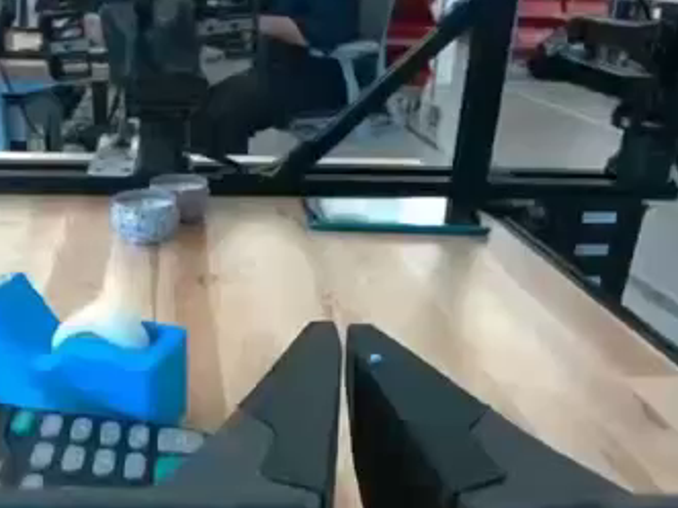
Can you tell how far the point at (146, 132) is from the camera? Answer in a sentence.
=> Seen from the camera, the point at (146, 132) lies at a depth of 698 millimeters.
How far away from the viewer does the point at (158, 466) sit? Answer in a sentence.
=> Along the camera's viewing axis, the point at (158, 466) is 308 millimeters out.
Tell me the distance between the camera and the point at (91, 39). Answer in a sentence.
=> The photo places the point at (91, 39) at a depth of 559 millimeters.
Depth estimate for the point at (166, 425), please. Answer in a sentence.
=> The range from the camera to the point at (166, 425) is 357 millimeters.
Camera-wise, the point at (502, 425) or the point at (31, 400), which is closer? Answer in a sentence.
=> Between the point at (502, 425) and the point at (31, 400), the one that comes first in depth is the point at (502, 425).
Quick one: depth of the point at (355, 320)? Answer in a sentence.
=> The point at (355, 320) appears at a camera distance of 503 millimeters.
